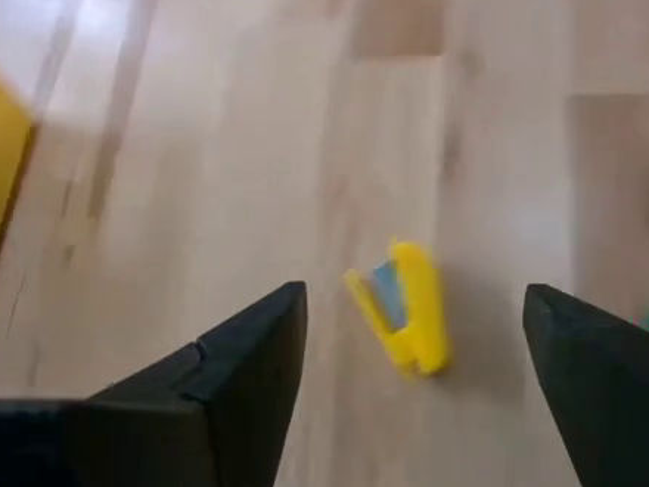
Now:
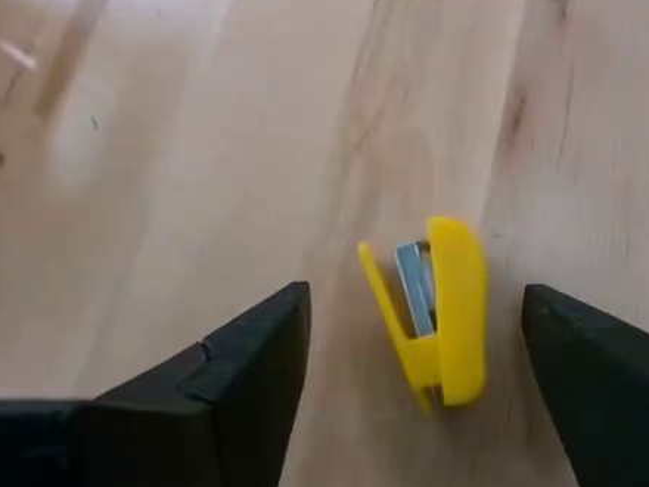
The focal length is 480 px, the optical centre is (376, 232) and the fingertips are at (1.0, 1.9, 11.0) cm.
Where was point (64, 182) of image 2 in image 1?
[117, 261]
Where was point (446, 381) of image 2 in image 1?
[420, 359]
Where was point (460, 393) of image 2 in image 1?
[432, 366]
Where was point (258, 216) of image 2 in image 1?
[269, 261]
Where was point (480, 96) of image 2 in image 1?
[420, 143]
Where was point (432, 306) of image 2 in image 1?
[403, 307]
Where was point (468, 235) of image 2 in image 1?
[423, 252]
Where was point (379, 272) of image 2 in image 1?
[364, 288]
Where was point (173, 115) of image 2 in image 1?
[193, 198]
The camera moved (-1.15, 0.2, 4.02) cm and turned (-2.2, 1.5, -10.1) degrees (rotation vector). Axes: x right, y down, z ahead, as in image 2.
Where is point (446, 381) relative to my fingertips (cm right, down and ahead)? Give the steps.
Match in image 1: (420, 359)
Lens distortion: small
With the camera's turn undone = (420, 359) rotated by (2.2, -1.5, 10.1) degrees = (386, 344)
Parallax in x = 386 − 446 = -60 px
Pixels from centre = 386 − 376 = 10 px
Depth = (focal length × move right − pixels from centre × move ahead) ÷ parallax = (480 × (-1.15) − 10 × 4.02) ÷ (-60) = (-552 − 40.2) ÷ (-60) = -592.2 ÷ (-60) = 9.9 cm
Right of the camera = (x − centre x) × depth ÷ focal length = (446 − 376) × 9.9 ÷ 480 = 1.4 cm
Down from the camera = (y − centre y) × depth ÷ focal length = (381 − 232) × 9.9 ÷ 480 = 3.1 cm
Offset = (right, down, depth) − fingertips = (1.4, 3.1, 9.9) − (1.0, 1.9, 11.0) = (0.4, 1.2, -1.1) cm
Between the fingers? yes
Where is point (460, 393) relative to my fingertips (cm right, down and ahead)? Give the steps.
Match in image 1: (432, 366)
Lens distortion: small
With the camera's turn undone = (432, 366) rotated by (2.2, -1.5, 10.1) degrees = (396, 353)
Parallax in x = 396 − 460 = -64 px
Pixels from centre = 396 − 376 = 20 px
Depth = (focal length × move right − pixels from centre × move ahead) ÷ parallax = (480 × (-1.15) − 20 × 4.02) ÷ (-64) = (-552 − 80.4) ÷ (-64) = -632.4 ÷ (-64) = 9.9 cm
Right of the camera = (x − centre x) × depth ÷ focal length = (460 − 376) × 9.9 ÷ 480 = 1.7 cm
Down from the camera = (y − centre y) × depth ÷ focal length = (393 − 232) × 9.9 ÷ 480 = 3.3 cm
Offset = (right, down, depth) − fingertips = (1.7, 3.3, 9.9) − (1.0, 1.9, 11.0) = (0.7, 1.4, -1.1) cm
Between the fingers? yes
